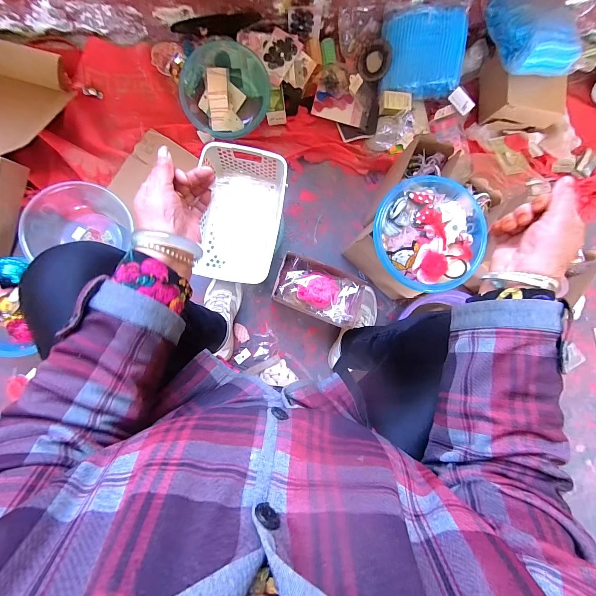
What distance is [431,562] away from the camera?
0.580 feet

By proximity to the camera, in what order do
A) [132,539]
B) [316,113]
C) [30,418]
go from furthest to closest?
[316,113] > [30,418] > [132,539]

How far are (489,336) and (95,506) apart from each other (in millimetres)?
353

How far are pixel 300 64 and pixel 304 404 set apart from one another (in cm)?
87.8

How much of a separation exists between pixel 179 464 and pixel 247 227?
24.06 inches

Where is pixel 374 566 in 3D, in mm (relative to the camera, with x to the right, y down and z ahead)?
(42, 147, 155)

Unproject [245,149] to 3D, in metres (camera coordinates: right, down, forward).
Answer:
(-0.116, -0.325, 0.623)

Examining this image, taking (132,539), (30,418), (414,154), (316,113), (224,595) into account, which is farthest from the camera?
(316,113)

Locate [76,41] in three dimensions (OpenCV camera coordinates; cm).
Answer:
(-57.6, -66.7, 73.9)

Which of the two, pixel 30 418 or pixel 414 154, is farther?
pixel 414 154

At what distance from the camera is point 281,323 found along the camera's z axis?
78.7 centimetres

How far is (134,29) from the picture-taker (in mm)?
746

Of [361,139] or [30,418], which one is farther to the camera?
[361,139]

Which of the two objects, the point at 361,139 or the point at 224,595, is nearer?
the point at 224,595

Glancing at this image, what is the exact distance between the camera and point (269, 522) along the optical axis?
0.557 ft

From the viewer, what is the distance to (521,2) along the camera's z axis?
72.2cm

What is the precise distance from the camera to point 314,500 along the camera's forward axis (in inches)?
7.56

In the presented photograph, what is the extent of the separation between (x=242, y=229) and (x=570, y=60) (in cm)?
93.3

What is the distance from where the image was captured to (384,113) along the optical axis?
2.673 ft

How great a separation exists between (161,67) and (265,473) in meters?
0.996

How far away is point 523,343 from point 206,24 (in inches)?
38.85

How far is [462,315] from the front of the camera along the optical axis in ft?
1.057

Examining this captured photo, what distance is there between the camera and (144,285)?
0.284 meters
